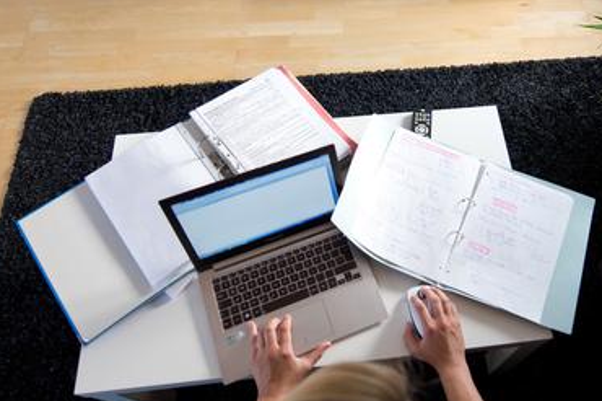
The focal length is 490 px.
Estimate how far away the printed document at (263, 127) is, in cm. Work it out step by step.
Endpoints: (271, 67), (342, 158)
Real size ≈ 23.5 cm
Apparent size = √((342 - 271)² + (158 - 67)²) = 115 px
Distance from the camera = focal length · real size / apparent size = 490 · 23.5 / 115 = 100.1 cm
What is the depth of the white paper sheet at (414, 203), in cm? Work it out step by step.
Endpoints: (427, 138), (381, 262)
Real size ≈ 25.1 cm
Apparent size = √((427 - 381)² + (262 - 138)²) = 132 px
Distance from the camera = focal length · real size / apparent size = 490 · 25.1 / 132 = 93.2 cm
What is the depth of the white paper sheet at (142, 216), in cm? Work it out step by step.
Endpoints: (114, 155), (184, 269)
Real size ≈ 25.5 cm
Apparent size = √((184 - 114)² + (269 - 155)²) = 134 px
Distance from the camera = focal length · real size / apparent size = 490 · 25.5 / 134 = 93.2 cm
